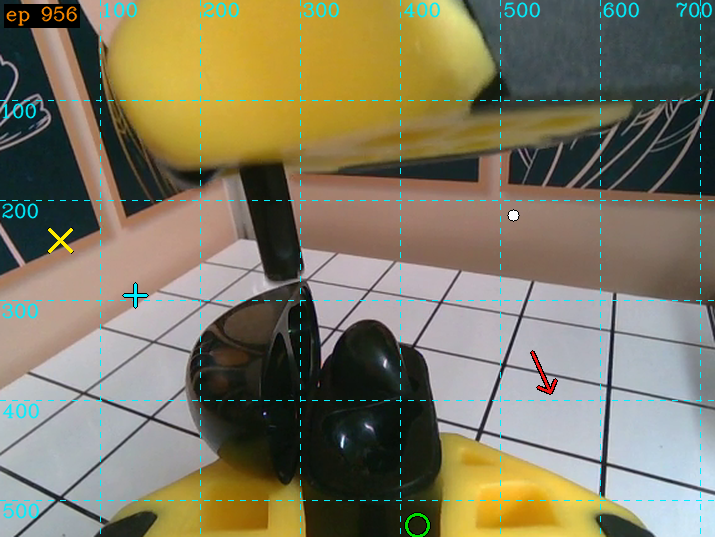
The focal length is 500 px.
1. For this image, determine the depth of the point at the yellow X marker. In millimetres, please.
601 millimetres.
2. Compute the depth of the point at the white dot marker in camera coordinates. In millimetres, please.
706 millimetres.
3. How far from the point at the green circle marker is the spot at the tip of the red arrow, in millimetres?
449 millimetres.
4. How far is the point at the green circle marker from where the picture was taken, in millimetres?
64 millimetres.
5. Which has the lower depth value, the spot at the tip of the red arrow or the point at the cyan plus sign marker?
The spot at the tip of the red arrow.
